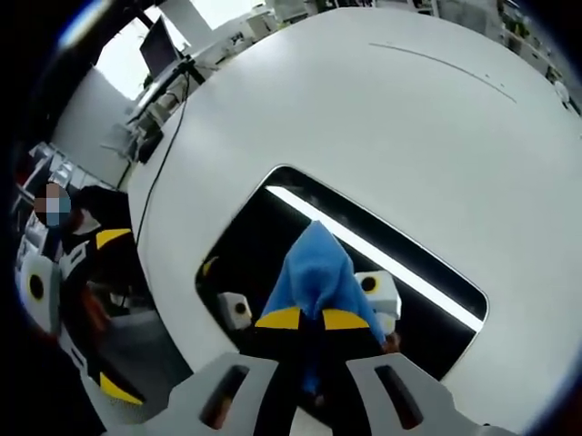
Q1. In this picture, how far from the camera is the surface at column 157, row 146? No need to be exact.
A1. 37 centimeters

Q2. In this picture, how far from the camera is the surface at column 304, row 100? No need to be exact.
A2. 22 centimeters

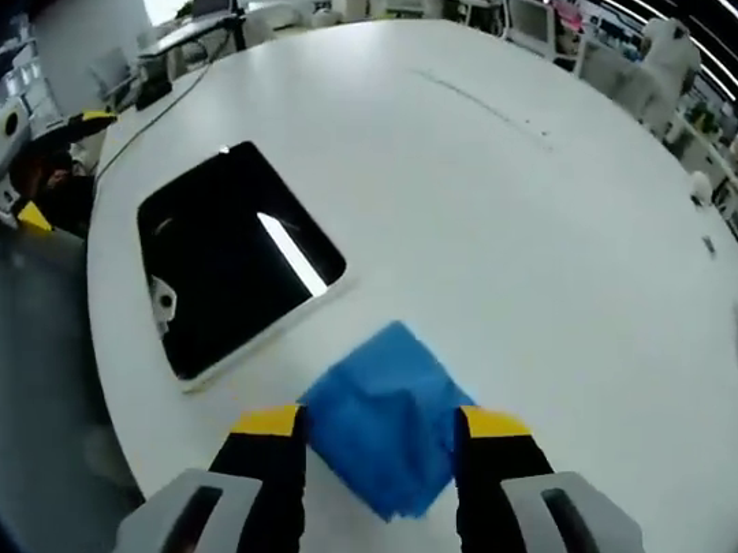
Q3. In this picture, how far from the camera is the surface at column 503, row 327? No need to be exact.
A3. 19 centimeters

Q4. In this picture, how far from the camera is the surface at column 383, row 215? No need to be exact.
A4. 24 centimeters

